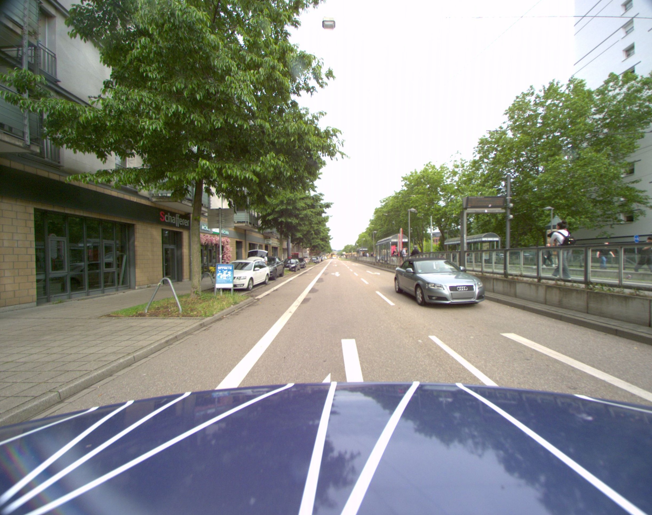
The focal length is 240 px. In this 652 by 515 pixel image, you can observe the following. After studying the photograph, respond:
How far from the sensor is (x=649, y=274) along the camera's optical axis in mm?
11084

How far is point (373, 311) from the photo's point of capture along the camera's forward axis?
289 inches

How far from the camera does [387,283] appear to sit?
13.7 meters

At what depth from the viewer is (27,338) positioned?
5183 millimetres

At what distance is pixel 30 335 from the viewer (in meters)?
5.39

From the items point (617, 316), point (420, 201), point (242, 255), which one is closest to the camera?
point (617, 316)

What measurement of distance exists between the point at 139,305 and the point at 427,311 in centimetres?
940

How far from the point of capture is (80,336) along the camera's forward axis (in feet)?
17.4

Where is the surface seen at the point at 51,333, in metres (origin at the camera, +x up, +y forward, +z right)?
(-1.66, 5.51, -5.96)

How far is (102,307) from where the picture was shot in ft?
26.9

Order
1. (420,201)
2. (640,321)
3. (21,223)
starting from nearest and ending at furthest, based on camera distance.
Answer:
(640,321) → (21,223) → (420,201)

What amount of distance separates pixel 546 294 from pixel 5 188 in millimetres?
14437

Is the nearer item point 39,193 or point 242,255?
point 39,193

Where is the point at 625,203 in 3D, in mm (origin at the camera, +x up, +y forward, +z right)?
(5731, 24677, 31770)

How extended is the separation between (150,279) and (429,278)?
1260 cm

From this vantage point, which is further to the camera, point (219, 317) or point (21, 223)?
point (21, 223)

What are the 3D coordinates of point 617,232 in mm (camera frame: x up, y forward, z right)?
(3104, 28462, 35587)

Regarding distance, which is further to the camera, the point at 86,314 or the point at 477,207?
the point at 477,207

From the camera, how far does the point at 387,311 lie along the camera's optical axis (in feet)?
23.4

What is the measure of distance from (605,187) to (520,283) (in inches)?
1192

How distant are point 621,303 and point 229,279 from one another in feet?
33.8

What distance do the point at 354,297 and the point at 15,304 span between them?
10.3m

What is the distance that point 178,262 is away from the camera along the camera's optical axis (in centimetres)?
1466
